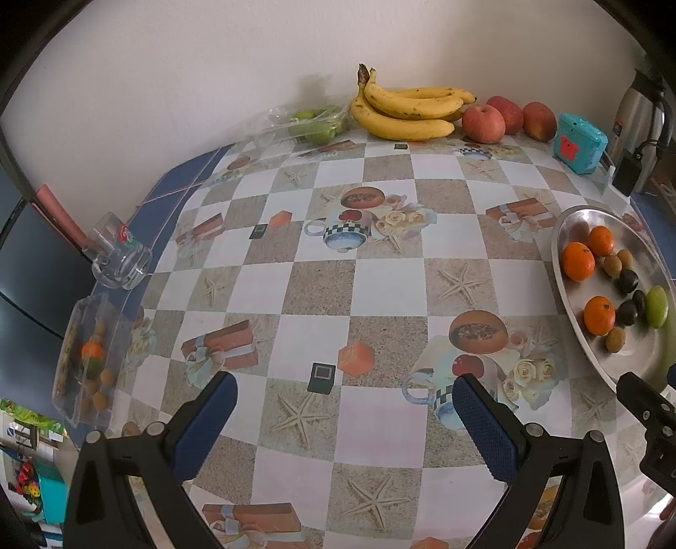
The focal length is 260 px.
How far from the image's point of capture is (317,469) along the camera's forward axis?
16.8 cm

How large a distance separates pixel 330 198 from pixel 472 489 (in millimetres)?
340

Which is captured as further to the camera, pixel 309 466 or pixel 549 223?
pixel 549 223

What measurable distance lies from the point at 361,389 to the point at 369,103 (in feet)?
1.397

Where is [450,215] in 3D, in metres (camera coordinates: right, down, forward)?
(0.120, -0.091, 0.260)

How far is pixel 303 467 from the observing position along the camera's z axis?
0.561 feet

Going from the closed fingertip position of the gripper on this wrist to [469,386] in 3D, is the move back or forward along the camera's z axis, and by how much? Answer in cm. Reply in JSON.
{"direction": "back", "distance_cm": 4.0}

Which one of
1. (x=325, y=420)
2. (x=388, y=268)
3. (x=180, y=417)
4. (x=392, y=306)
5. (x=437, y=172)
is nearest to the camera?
(x=180, y=417)

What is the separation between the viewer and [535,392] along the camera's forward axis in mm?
157

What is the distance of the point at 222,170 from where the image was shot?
436mm

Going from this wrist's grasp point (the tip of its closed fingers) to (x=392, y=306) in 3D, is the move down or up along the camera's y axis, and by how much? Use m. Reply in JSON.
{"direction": "up", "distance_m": 0.027}

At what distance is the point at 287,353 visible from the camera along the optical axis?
22.2 cm

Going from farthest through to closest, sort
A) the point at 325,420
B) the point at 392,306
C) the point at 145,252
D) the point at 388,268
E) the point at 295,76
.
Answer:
1. the point at 295,76
2. the point at 145,252
3. the point at 388,268
4. the point at 392,306
5. the point at 325,420

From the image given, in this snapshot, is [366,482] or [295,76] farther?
[295,76]

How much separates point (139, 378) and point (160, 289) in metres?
0.132

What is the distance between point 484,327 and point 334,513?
194mm

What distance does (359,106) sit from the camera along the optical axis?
344mm

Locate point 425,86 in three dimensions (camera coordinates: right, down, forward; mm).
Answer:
(160, -410, 361)

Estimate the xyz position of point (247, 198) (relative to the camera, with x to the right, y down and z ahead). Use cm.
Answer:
(-14.1, -14.7, 34.9)

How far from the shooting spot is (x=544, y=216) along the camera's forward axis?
233mm

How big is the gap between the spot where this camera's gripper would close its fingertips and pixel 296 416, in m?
0.095

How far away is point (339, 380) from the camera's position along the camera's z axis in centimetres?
20.0

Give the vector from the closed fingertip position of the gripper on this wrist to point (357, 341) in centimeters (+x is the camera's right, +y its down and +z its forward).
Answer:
(1.3, 0.2, 8.4)

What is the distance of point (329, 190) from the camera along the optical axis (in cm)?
32.0

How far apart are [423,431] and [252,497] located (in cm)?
15.3

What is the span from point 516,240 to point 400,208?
0.137 meters
